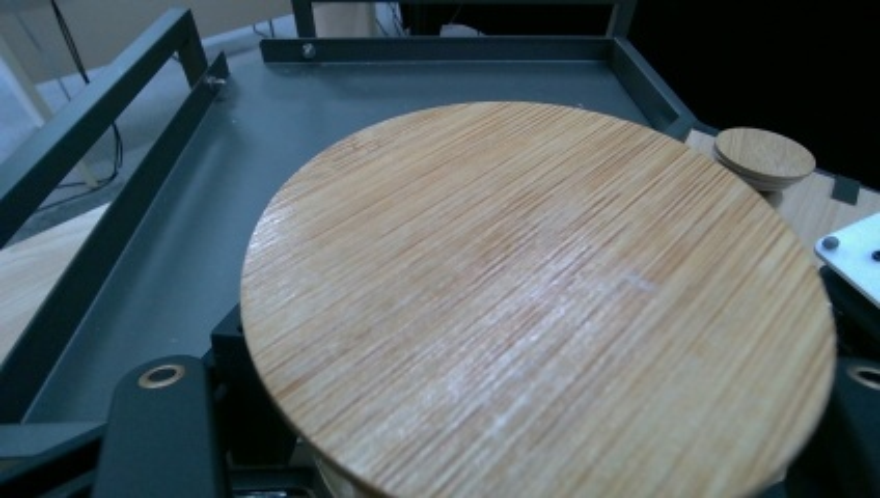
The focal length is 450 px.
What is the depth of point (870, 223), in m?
0.176
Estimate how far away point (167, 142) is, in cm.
23.1
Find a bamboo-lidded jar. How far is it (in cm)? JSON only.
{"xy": [540, 301], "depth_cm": 6.1}
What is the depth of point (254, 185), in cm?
22.9
